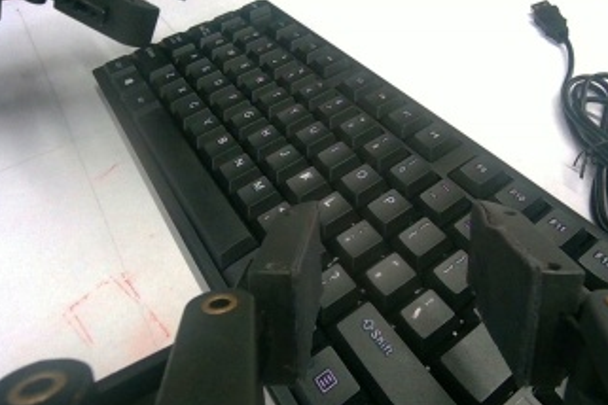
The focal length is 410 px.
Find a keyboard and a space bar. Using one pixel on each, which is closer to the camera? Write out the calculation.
Keyboard: pixel (269, 127), depth ≈ 19.9 cm
Space bar: pixel (222, 229), depth ≈ 16.5 cm
Comparison: 16.5 < 19.9
Answer: space bar
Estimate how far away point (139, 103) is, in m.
0.226
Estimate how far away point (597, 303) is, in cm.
6.8
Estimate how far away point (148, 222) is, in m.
0.195
